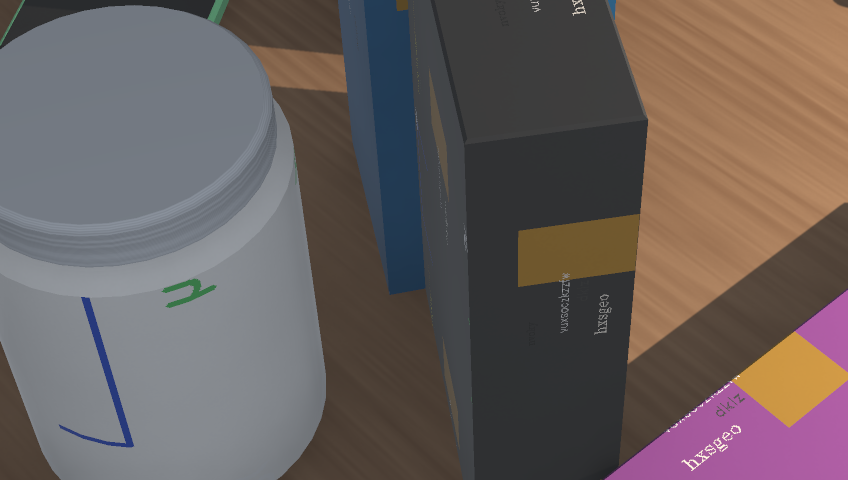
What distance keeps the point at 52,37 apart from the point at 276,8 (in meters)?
0.201

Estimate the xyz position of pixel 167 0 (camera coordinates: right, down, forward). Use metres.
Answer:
(-0.094, -0.088, 0.615)

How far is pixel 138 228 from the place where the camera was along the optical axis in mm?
386

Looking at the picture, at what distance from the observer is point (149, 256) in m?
0.394

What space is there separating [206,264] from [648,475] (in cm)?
13.0

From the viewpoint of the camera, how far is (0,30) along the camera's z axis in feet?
2.034

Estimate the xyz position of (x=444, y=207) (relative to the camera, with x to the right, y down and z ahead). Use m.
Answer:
(0.005, -0.008, 0.415)

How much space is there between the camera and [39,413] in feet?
1.489

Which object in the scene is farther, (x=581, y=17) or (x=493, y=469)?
(x=493, y=469)

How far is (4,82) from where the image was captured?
418 millimetres

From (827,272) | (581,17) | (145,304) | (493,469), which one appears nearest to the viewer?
(581,17)

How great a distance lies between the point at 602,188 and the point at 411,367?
6.40 inches

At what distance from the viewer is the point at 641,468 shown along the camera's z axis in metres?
0.441

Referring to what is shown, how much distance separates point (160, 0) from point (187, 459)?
8.76 inches

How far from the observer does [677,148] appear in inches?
22.31

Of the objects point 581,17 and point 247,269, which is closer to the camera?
point 581,17

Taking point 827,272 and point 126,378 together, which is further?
point 827,272

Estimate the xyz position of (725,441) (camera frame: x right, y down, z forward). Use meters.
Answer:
(0.080, 0.054, 0.446)

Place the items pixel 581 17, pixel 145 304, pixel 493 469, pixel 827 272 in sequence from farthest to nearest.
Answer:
pixel 827 272 > pixel 493 469 > pixel 145 304 > pixel 581 17

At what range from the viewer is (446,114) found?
0.375m

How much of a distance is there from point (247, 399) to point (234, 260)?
5.4cm

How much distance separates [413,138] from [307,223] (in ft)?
0.275

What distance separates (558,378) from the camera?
0.412 metres
